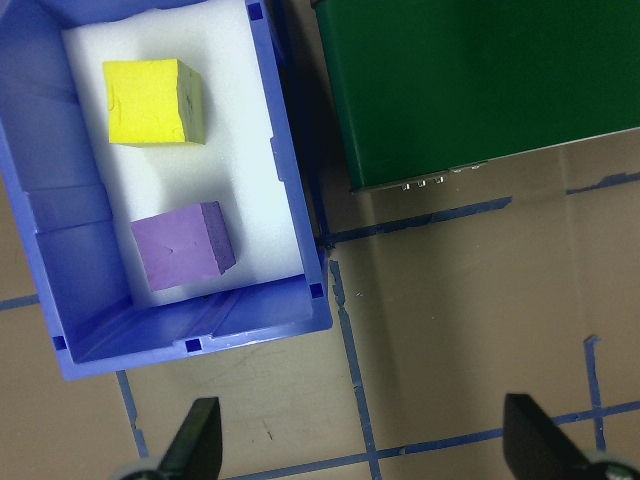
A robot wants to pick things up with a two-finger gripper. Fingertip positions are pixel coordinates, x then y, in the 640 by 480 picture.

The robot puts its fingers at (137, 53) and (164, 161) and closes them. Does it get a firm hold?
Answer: Yes

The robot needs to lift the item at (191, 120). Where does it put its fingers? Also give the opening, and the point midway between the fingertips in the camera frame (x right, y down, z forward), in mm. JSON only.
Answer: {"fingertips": [[135, 55], [180, 158]], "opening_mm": 89, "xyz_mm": [-136, -109, 379]}

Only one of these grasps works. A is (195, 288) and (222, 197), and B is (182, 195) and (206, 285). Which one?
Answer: B

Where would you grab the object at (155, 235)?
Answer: [[141, 264], [235, 223]]

